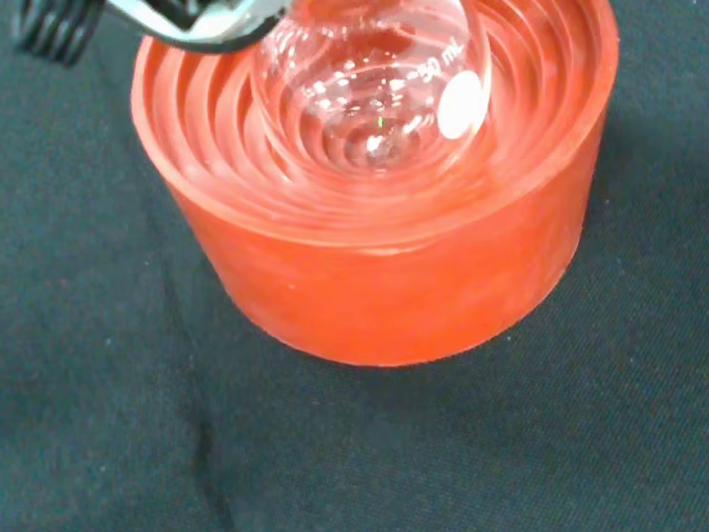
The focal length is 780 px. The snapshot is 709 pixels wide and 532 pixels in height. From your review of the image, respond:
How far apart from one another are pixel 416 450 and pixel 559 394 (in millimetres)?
32

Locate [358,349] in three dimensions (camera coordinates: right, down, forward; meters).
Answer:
(0.001, 0.018, 0.165)

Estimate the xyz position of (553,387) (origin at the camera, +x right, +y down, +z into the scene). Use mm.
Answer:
(42, 26, 165)

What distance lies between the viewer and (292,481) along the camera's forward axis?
16.1cm

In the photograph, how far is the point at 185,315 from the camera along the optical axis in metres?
0.19

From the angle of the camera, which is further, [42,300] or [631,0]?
[631,0]

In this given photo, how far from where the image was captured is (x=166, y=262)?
7.66 inches

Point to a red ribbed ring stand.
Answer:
(392, 262)

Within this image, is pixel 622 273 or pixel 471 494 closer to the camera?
pixel 471 494

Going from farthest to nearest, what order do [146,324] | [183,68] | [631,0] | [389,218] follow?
[631,0]
[146,324]
[183,68]
[389,218]

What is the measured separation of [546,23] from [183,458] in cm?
11.7

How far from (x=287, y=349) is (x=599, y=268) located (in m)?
0.07

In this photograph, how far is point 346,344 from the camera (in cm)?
16.4

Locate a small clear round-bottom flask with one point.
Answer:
(380, 83)

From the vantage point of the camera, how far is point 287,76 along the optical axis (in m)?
0.15

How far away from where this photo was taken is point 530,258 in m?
0.15

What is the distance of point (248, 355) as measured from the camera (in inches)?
7.00

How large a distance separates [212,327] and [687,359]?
10.4 centimetres

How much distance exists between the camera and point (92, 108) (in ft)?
0.74
